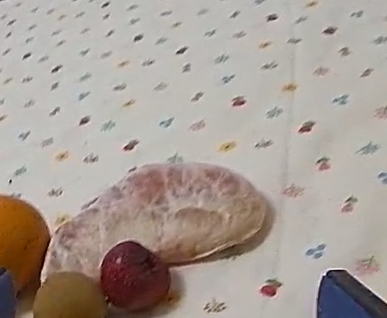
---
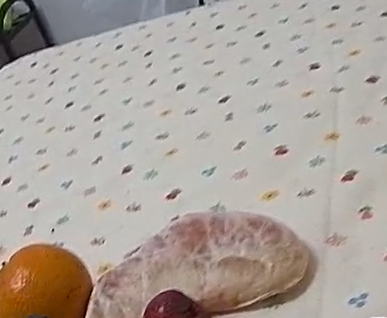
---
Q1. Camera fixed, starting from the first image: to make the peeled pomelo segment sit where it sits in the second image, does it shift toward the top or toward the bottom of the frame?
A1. toward the bottom

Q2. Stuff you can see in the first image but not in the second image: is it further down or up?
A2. down

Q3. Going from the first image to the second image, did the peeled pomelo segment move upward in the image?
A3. no

